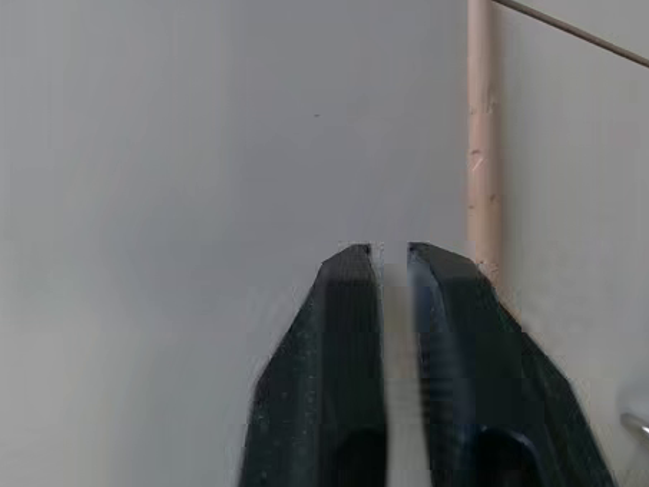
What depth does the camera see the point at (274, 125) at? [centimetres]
Approximately 10.3 centimetres.
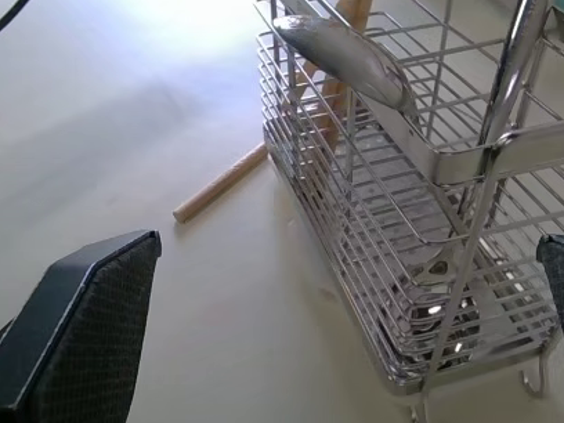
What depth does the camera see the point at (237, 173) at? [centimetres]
Approximately 36.7 centimetres.
